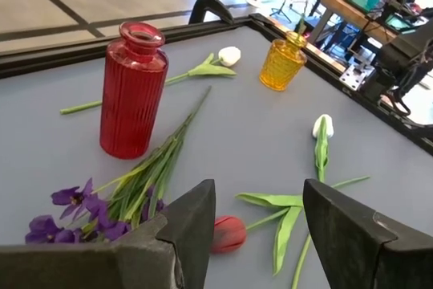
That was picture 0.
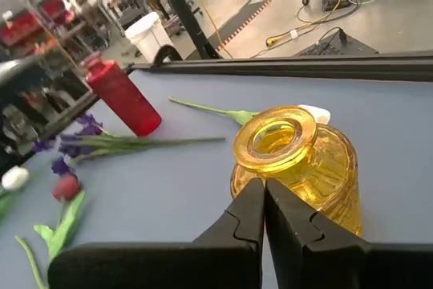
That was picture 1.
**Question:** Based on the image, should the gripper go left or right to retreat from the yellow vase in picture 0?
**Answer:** left

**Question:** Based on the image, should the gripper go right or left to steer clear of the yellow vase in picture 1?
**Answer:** left

